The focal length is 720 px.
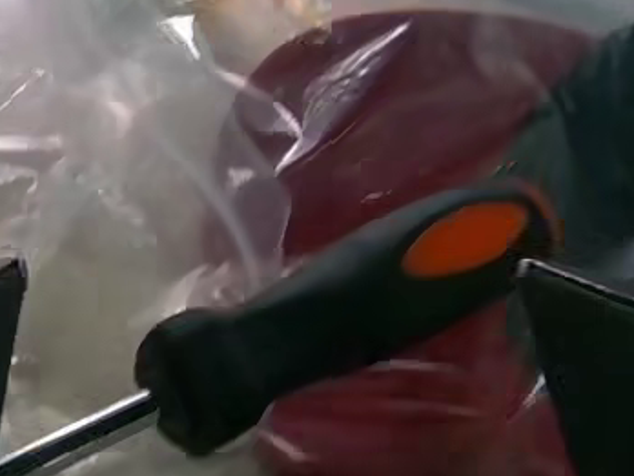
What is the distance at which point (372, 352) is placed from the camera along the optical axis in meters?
0.109

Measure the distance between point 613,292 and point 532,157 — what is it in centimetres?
7.3

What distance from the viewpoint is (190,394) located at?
0.099 m

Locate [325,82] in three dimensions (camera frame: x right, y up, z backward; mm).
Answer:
(1, 35, -165)

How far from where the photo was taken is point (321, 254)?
0.374 feet

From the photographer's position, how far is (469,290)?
0.120m

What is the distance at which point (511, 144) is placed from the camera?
6.28 inches

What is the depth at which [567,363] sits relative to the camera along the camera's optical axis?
0.097m

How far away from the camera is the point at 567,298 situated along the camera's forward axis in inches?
3.87

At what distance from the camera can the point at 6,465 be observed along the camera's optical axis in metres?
0.101

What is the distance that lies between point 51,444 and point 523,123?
0.116 m

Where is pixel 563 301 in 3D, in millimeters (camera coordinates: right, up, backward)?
(32, -8, -99)

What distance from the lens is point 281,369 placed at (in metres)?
0.097

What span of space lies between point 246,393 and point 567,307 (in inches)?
1.70

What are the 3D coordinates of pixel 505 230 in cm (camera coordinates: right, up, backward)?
(3.1, 0.1, -12.4)
